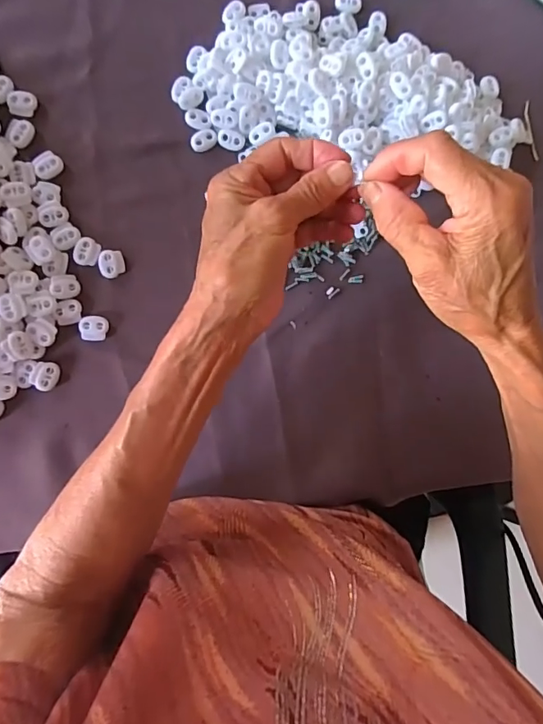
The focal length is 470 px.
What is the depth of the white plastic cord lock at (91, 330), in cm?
37.9
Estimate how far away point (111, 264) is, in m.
0.38
